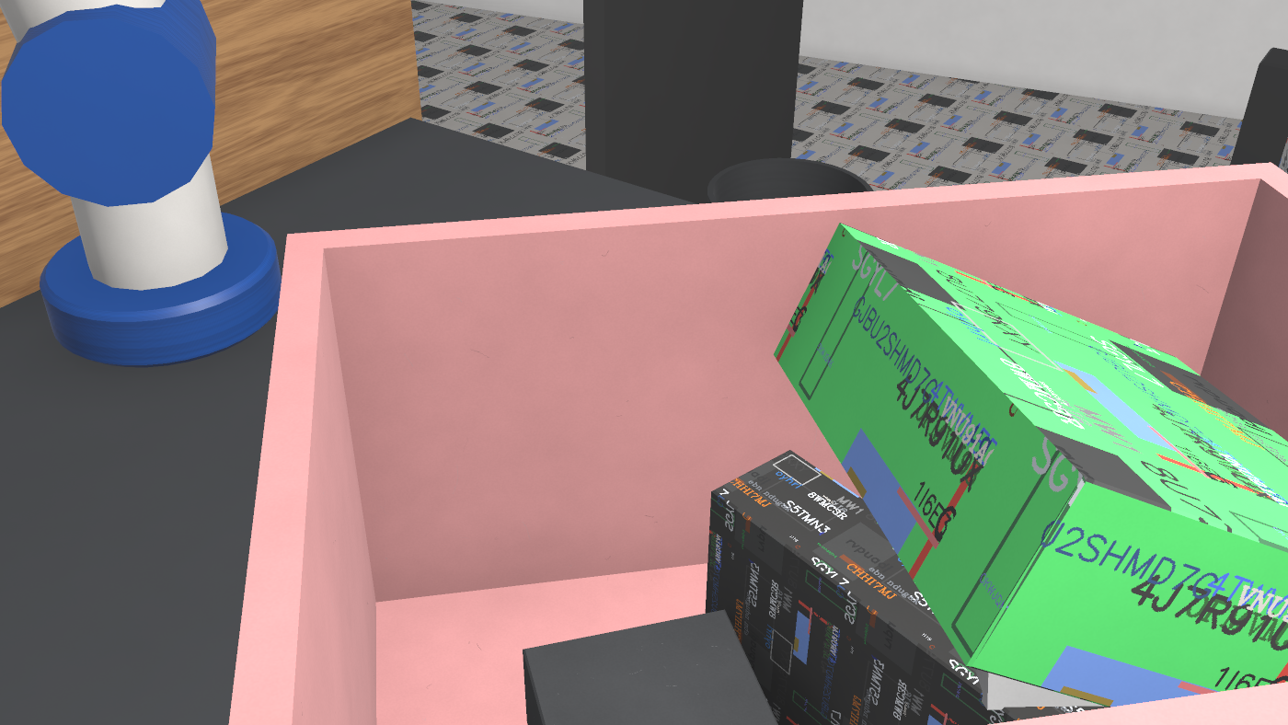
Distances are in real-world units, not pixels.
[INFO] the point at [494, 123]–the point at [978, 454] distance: 302.2 centimetres
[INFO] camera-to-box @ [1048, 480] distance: 30.3 centimetres
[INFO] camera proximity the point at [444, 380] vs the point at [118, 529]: the point at [444, 380]
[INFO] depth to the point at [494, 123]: 324.8 centimetres
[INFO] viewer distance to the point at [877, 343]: 40.5 centimetres
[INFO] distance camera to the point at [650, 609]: 52.3 centimetres
